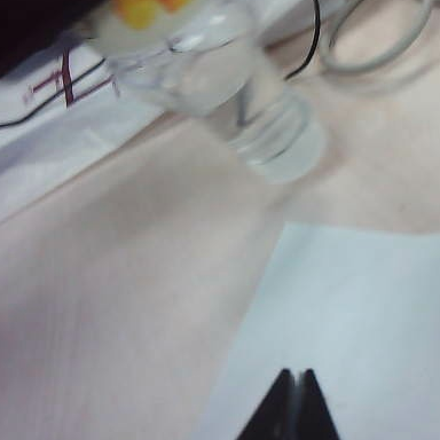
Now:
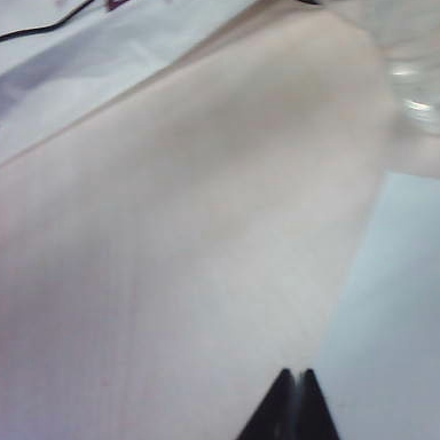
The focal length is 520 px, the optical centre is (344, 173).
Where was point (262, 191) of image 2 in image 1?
[186, 248]
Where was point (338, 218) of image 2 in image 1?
[245, 265]
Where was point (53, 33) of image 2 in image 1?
[19, 127]
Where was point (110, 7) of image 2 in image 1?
[69, 102]
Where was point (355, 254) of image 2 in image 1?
[256, 294]
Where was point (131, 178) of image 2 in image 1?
[78, 246]
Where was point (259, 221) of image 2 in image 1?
[182, 273]
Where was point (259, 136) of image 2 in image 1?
[187, 203]
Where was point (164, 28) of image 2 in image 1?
[114, 117]
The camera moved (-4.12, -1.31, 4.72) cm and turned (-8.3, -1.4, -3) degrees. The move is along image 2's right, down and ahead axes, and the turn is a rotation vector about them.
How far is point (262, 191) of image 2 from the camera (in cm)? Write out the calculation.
Match in image 1: (186, 248)
Lens distortion: small
With the camera's turn undone = (186, 248) rotated by (8.3, 1.4, 3) degrees = (199, 164)
Shift in x = 199 - 262 = -63 px
Pixels from centre = 199 - 344 = -145 px
Depth = (focal length * move right - pixels from centre * move ahead) / shift = (520 * (-4.12) - (-145) * 4.72) / (-63) = (-2142.4 - (-684.4)) / (-63) = -1458 / (-63) = 23.1 cm
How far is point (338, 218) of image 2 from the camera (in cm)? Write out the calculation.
Match in image 1: (245, 265)
Lens distortion: small
With the camera's turn undone = (245, 265) rotated by (8.3, 1.4, 3) degrees = (257, 184)
Shift in x = 257 - 338 = -81 px
Pixels from centre = 257 - 344 = -87 px
Depth = (focal length * move right - pixels from centre * move ahead) / shift = (520 * (-4.12) - (-87) * 4.72) / (-81) = (-2142.4 - (-410.64)) / (-81) = -1731.76 / (-81) = 21.4 cm
